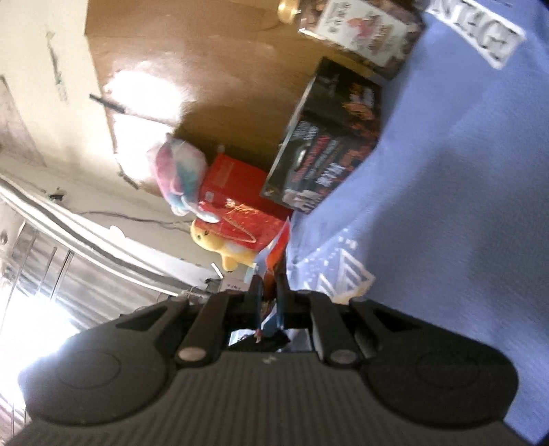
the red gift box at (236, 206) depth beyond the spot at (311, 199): 16 centimetres
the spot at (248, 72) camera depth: 39 centimetres
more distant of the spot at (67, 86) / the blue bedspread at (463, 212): the spot at (67, 86)
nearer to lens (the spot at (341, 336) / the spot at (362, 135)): the spot at (341, 336)
